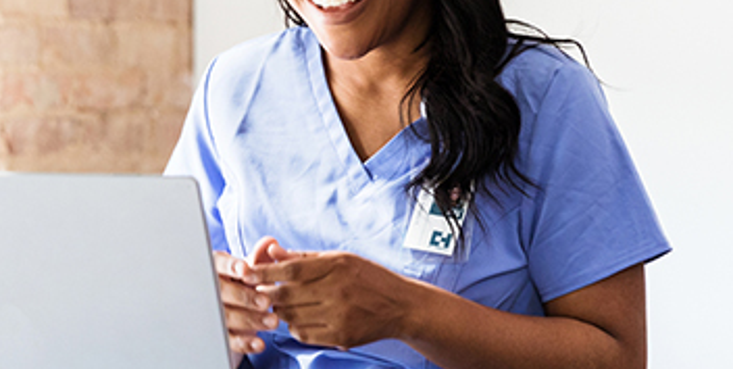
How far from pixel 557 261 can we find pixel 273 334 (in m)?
0.30

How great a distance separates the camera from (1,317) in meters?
1.04

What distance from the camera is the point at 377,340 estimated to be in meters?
1.39

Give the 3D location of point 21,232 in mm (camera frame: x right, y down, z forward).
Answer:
(-236, 33, 1007)

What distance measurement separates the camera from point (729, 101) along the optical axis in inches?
105

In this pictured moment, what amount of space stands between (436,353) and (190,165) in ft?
1.57

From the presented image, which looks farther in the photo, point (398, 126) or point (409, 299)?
point (398, 126)

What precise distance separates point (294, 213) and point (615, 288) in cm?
34

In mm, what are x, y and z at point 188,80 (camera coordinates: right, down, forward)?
(-385, -225, 3205)

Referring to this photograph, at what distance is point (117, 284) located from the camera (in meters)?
1.00

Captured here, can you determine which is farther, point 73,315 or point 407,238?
point 407,238

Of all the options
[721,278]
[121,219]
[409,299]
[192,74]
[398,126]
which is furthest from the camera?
[192,74]

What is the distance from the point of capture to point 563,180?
1.51 metres

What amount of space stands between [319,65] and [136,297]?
2.31ft

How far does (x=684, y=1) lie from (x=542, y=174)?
1261 millimetres

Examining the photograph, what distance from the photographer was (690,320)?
2.71m

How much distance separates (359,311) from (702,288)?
153 cm

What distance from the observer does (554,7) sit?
2806mm

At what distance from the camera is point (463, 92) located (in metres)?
1.54

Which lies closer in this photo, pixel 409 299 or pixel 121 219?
pixel 121 219

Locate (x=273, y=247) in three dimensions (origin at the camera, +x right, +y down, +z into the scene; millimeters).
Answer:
(-78, 53, 1262)

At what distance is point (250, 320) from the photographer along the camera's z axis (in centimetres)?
127

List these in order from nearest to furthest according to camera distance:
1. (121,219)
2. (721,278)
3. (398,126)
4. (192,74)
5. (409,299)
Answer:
(121,219) < (409,299) < (398,126) < (721,278) < (192,74)
